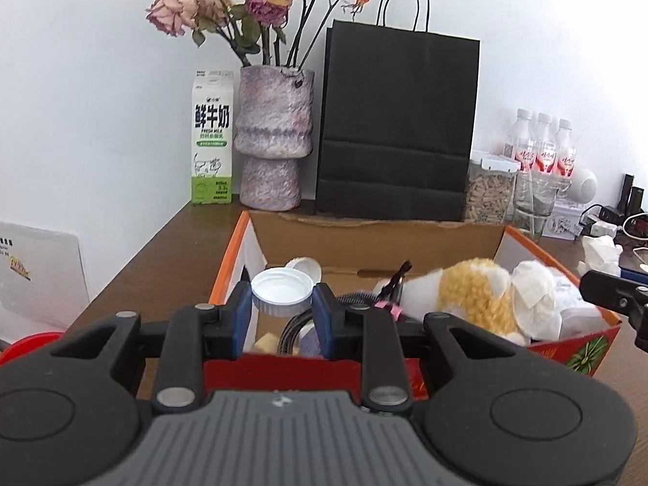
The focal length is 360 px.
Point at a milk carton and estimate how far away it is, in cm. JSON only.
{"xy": [212, 92], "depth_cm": 58.9}
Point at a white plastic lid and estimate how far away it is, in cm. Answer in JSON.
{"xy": [281, 292], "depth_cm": 14.3}
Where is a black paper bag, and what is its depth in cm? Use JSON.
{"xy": [398, 116], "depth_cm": 55.9}
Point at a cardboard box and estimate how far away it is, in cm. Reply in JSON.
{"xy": [354, 252], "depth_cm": 41.5}
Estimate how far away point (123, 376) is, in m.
0.072
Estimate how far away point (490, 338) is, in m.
0.078
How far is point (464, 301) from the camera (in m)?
0.224
